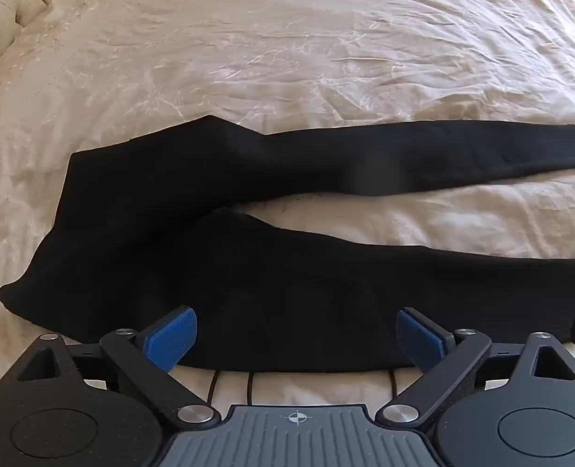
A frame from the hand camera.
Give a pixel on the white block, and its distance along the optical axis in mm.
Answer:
no white block in view
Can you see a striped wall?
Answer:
no
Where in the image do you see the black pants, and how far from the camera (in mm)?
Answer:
(x=216, y=266), 361 mm
